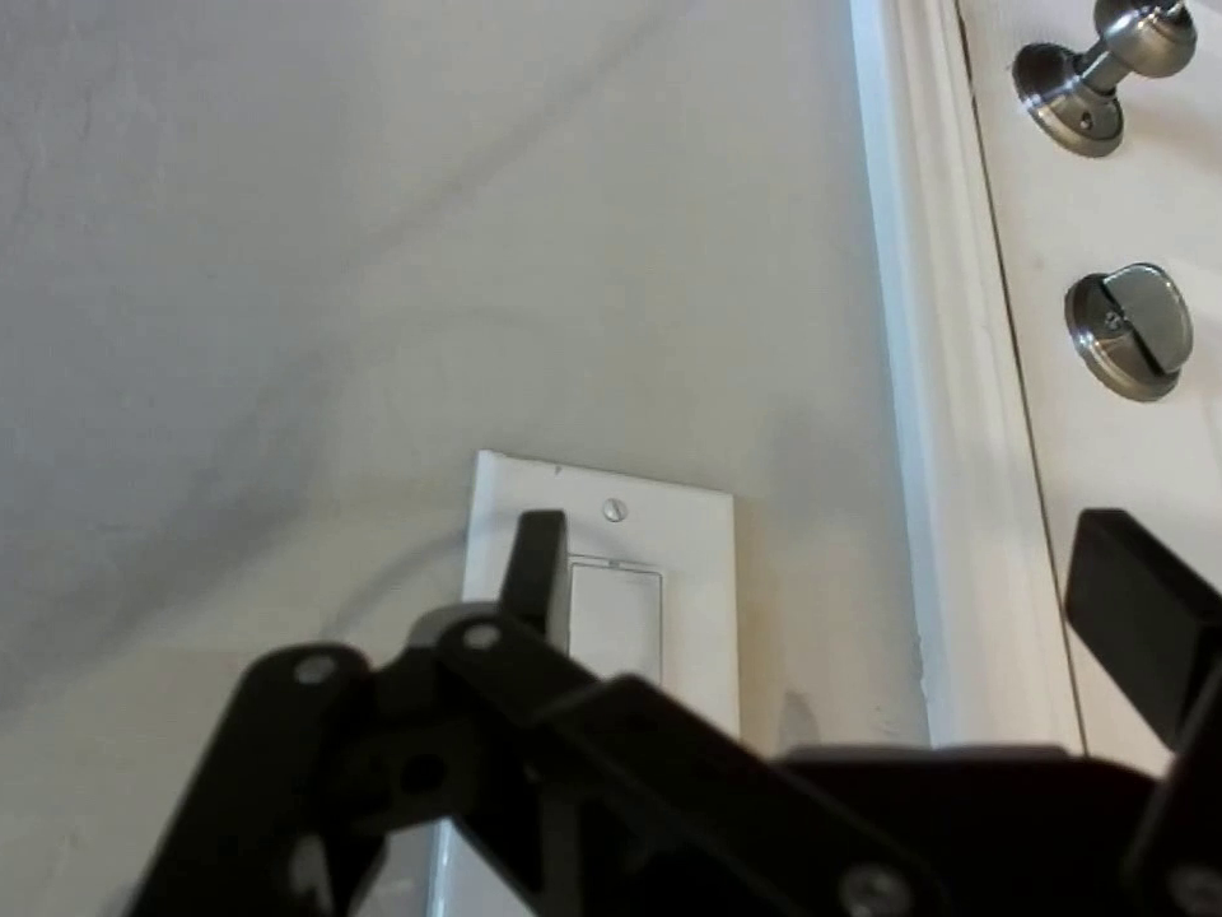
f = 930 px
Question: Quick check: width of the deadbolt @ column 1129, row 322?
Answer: About 47 mm

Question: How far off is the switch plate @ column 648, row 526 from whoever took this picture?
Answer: About 269 mm

